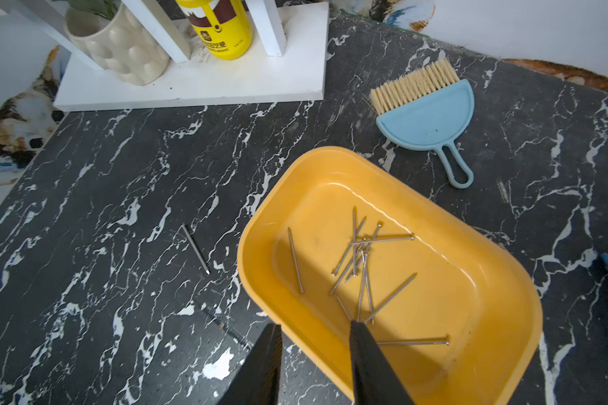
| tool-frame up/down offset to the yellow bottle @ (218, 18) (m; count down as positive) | -0.16 |
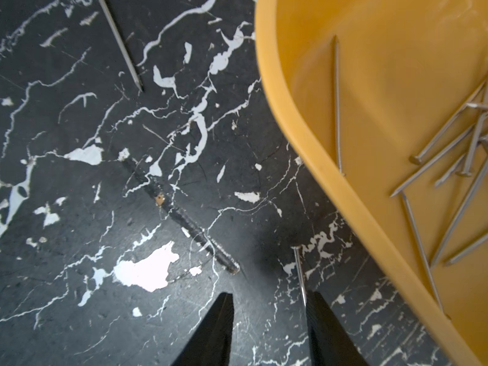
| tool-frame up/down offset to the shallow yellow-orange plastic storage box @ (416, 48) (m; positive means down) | -0.10 |
